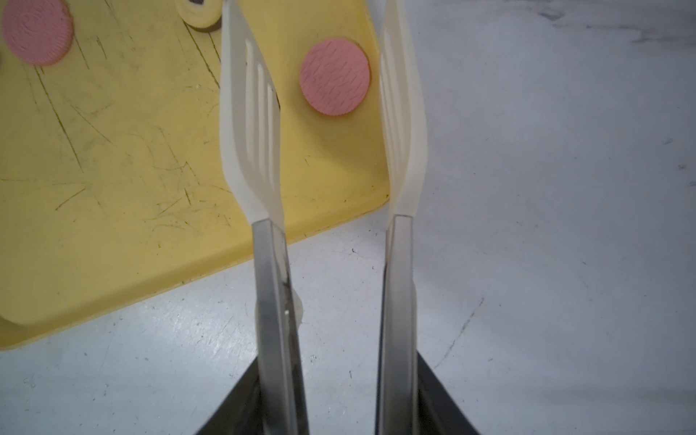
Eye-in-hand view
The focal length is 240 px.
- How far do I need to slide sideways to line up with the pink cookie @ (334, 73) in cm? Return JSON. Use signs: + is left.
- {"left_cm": 0.4}
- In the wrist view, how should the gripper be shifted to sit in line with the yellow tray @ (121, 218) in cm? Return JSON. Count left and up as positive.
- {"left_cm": 14.3, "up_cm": 1.7}
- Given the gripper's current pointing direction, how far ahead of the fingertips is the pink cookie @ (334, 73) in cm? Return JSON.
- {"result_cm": 10.9}
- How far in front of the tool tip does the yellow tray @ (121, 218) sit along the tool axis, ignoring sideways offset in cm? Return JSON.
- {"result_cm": 7.8}
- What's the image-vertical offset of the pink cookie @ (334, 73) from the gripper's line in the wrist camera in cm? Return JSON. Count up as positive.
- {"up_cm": 9.5}
